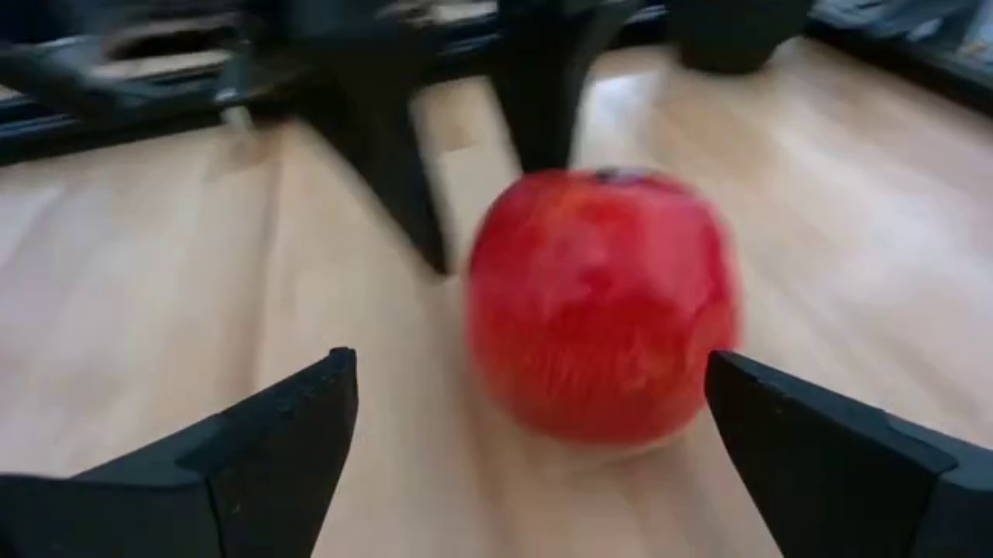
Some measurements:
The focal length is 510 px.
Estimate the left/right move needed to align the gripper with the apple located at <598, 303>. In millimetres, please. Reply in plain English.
In the left-right direction, the apple located at <598, 303> is displaced from the claw by 14 millimetres right.
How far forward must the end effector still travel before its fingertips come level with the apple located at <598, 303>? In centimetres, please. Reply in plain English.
Depth-wise, along the approach, the apple located at <598, 303> lies in front of the fingers by 1.2 centimetres.
